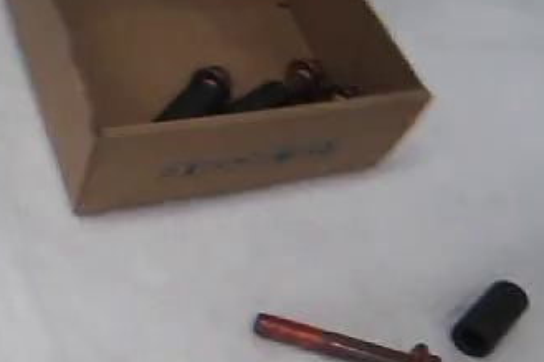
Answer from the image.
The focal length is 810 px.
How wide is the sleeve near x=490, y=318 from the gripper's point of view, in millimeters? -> ~18 millimeters
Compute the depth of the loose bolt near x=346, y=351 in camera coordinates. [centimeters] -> ~31.5 centimeters
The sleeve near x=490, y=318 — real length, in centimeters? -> ~3.7 centimeters
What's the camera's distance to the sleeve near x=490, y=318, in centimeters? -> ~33.2 centimeters
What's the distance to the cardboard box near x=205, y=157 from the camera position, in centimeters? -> ~32.4 centimeters
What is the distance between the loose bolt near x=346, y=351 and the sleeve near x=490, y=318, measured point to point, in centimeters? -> ~6.5 centimeters
